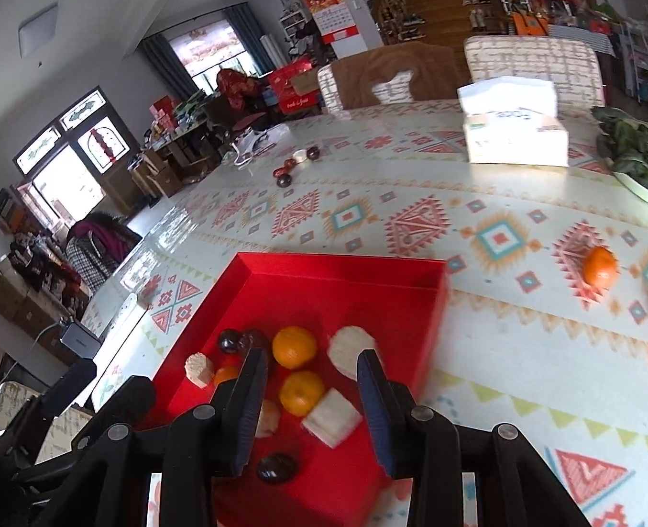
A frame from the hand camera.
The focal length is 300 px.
Which lies at the greater depth: the tissue box or point (221, 43)? Not visible? Then just say "None".

point (221, 43)

Can you tell me which is farther away, point (358, 124) or point (511, 385)?

point (358, 124)

